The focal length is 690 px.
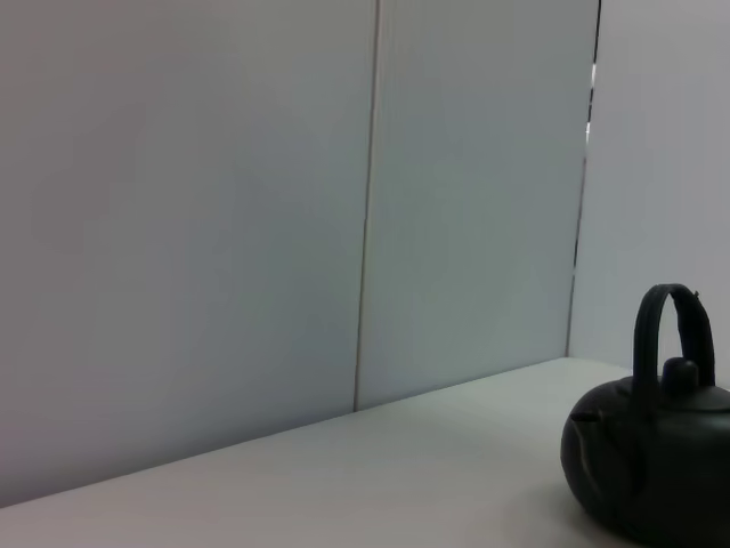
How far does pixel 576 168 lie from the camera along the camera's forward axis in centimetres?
89.8

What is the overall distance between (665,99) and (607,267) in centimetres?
21.5

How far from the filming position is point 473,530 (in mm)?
433

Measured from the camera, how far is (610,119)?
89.2 cm

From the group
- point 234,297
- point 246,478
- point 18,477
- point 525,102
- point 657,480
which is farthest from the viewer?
point 525,102

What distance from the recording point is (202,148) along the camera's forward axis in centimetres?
50.5

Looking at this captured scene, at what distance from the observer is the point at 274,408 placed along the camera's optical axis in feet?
1.929

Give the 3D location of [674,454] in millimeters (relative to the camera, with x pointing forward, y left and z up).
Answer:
(398, -180, -101)

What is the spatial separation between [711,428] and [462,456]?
202 millimetres

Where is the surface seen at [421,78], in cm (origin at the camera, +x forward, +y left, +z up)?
(66.2, -6.1, 18.9)

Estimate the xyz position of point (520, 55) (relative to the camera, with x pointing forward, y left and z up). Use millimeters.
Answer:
(776, -181, 246)

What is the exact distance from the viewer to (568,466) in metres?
0.447

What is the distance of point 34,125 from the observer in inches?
16.76

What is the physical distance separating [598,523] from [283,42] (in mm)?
412

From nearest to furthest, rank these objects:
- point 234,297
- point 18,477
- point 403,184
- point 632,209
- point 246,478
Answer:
point 18,477 < point 246,478 < point 234,297 < point 403,184 < point 632,209

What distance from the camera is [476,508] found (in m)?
0.464

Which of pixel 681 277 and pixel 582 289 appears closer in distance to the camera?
pixel 681 277

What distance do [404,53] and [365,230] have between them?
0.167 m

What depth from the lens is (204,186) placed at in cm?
51.1

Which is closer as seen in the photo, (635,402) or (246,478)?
(635,402)

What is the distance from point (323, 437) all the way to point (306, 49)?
0.318 m

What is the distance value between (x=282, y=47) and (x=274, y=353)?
0.804ft
